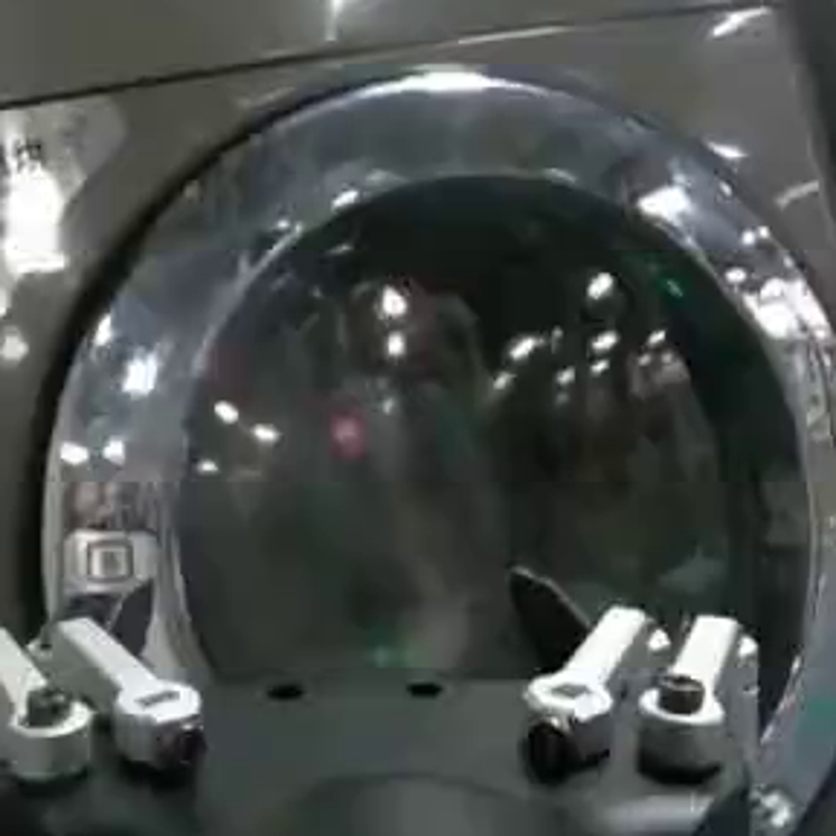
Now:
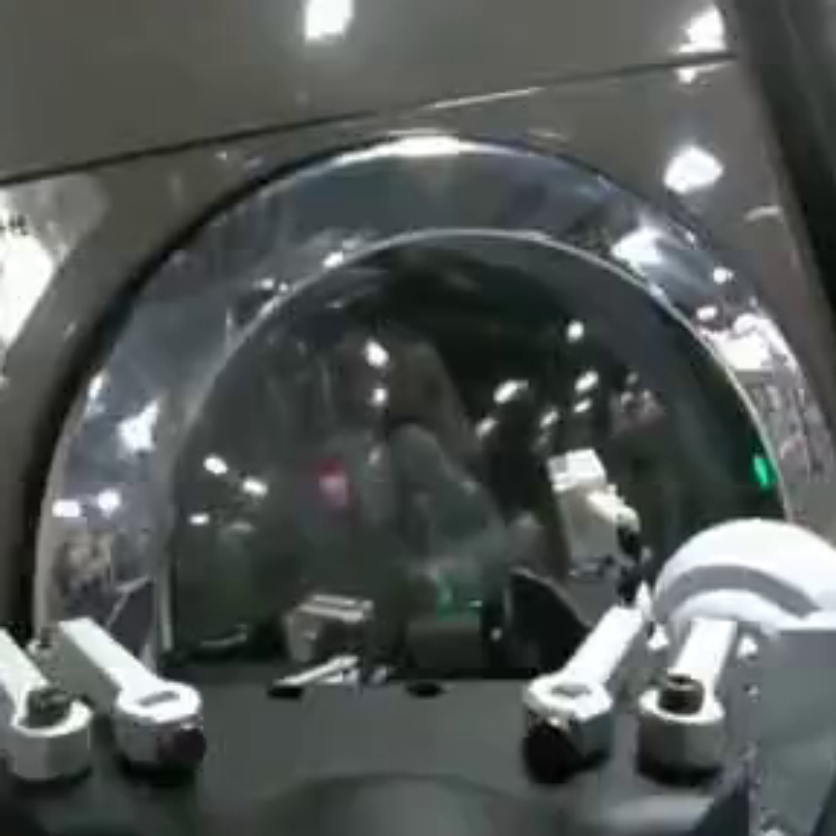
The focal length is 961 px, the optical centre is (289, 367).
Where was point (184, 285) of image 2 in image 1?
[198, 220]
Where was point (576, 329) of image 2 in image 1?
[600, 283]
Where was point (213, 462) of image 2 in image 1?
[223, 408]
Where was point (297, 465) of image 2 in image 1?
[309, 413]
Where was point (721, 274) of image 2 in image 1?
[753, 233]
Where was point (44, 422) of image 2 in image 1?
[54, 357]
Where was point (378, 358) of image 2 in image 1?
[395, 304]
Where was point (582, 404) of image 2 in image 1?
[599, 364]
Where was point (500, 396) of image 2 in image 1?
[517, 349]
